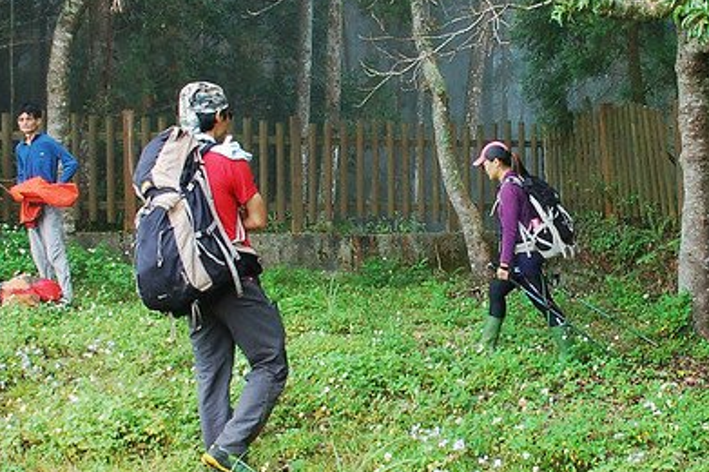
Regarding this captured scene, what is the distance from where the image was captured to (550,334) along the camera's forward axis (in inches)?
295

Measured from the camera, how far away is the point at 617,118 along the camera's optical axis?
1136 centimetres

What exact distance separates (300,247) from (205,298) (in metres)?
7.43

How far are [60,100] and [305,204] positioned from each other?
3.28m

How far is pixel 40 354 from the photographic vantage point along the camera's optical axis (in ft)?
23.2

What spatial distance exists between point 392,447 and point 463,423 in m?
0.49

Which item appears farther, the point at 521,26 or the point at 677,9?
the point at 521,26

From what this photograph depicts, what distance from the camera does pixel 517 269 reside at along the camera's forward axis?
273 inches

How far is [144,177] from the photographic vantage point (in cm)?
455

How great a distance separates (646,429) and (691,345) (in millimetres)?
2227

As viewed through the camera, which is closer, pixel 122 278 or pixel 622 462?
pixel 622 462

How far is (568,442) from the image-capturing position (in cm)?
503

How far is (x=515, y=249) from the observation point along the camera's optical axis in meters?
6.99

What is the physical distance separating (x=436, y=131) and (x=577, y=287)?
246 cm

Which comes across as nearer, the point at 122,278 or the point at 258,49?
the point at 122,278

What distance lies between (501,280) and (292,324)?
2161 millimetres

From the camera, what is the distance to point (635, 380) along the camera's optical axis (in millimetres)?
6535

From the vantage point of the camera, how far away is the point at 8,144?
480 inches

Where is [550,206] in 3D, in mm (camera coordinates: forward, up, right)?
(6894, 214, 1406)

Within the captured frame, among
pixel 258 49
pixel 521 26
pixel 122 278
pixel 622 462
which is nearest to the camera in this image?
pixel 622 462

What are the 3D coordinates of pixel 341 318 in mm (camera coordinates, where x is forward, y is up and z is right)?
(8560, -718, -99)

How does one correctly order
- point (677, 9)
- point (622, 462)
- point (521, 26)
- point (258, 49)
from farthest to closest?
point (258, 49)
point (521, 26)
point (677, 9)
point (622, 462)

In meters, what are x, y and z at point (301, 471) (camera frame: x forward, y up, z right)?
(4.83, -1.15, -0.25)
